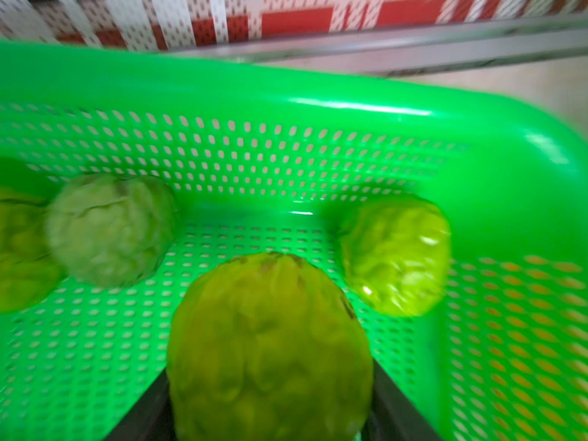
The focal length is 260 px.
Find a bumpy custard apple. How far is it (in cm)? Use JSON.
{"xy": [230, 374], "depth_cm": 6.1}
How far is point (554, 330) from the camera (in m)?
0.124
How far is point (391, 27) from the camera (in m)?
0.263
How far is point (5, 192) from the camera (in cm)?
13.2
